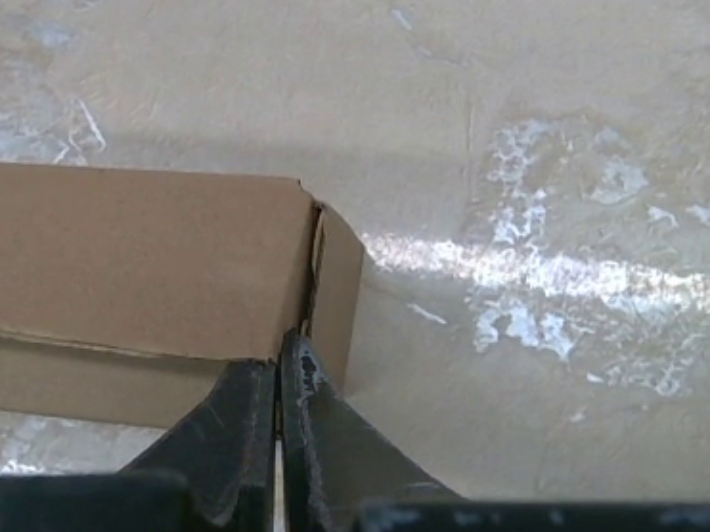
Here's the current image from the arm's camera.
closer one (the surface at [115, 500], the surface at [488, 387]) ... the surface at [115, 500]
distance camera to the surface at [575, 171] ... 9.6 inches
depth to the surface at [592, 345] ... 9.4 inches
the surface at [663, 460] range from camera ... 9.2 inches
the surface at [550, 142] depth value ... 9.7 inches
